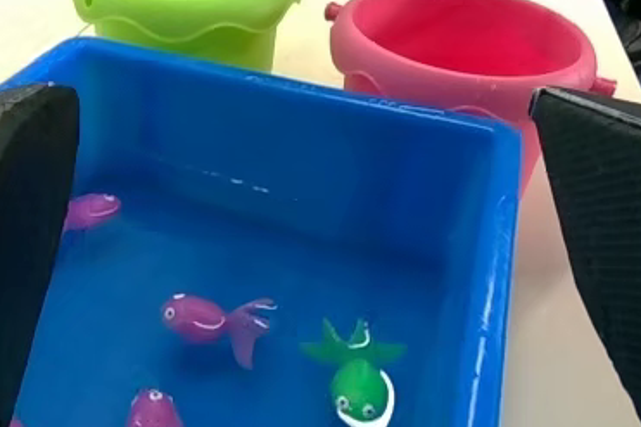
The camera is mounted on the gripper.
Which way should the gripper drift, right or left, to steer clear of the pink bucket at (467, 49)?
1) left
2) right
Answer: 1)
Does dragging the pink bucket at (467, 49) leftward take it away from the middle of the image?
1) yes
2) no
Answer: 2)
